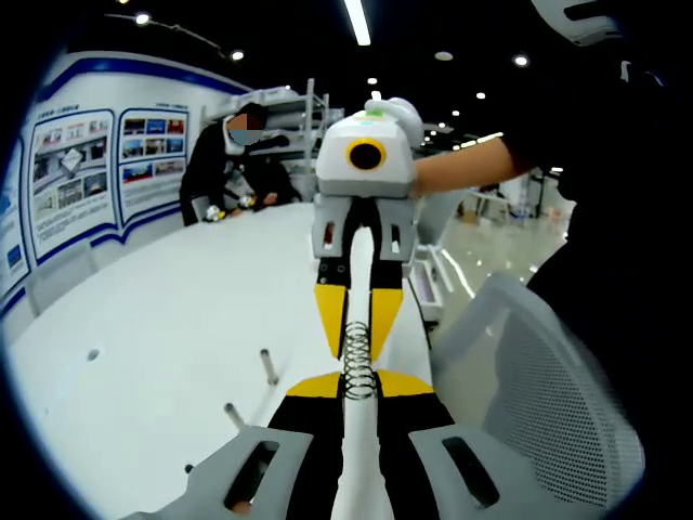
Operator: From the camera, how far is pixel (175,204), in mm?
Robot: 1908 millimeters
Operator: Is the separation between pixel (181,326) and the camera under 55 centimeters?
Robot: yes
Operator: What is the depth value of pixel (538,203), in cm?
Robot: 430.3 centimeters
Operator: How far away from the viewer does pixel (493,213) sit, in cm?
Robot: 466.3 centimeters
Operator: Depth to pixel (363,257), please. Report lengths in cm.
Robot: 68.6 centimeters
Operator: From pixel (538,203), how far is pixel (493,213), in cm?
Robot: 151.0 centimeters
